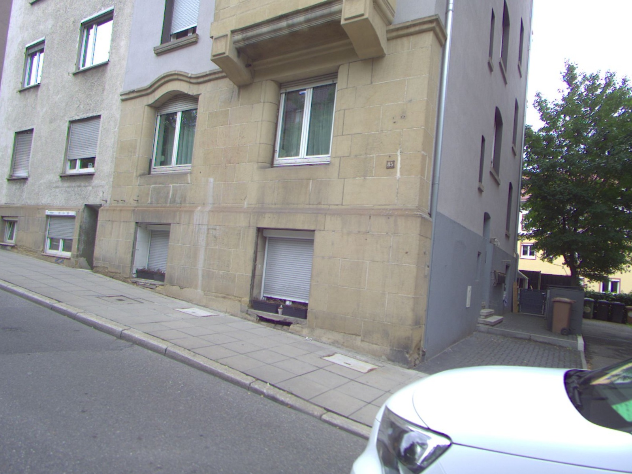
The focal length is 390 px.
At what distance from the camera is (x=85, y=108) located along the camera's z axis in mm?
12424

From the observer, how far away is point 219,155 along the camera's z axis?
888cm

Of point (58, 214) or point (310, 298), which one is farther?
point (58, 214)

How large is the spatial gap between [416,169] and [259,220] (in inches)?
131

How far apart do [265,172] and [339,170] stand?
1772 millimetres

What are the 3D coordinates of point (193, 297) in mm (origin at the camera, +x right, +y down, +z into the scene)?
(-2685, 1282, 8756)

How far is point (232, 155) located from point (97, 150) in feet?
18.0

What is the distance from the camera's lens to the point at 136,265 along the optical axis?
33.9 ft

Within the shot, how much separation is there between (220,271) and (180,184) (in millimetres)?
2540

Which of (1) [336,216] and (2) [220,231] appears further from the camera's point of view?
(2) [220,231]

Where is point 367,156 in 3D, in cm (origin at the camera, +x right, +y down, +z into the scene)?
(91, -135, 678)

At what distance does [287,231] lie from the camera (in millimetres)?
7763

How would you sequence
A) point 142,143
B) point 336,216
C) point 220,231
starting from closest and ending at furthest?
point 336,216 → point 220,231 → point 142,143

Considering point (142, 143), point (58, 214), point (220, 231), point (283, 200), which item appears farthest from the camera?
point (58, 214)

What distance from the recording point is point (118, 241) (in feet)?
34.7

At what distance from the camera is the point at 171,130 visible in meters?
10.9

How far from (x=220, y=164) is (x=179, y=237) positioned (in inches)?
75.6

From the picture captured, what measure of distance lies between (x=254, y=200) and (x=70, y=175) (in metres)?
7.60

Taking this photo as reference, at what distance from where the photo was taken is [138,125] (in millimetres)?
10786

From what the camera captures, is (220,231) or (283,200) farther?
(220,231)

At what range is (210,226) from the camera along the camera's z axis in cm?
869

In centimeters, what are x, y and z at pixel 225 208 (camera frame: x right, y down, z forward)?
(-192, -58, 852)

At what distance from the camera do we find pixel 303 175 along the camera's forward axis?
751 cm
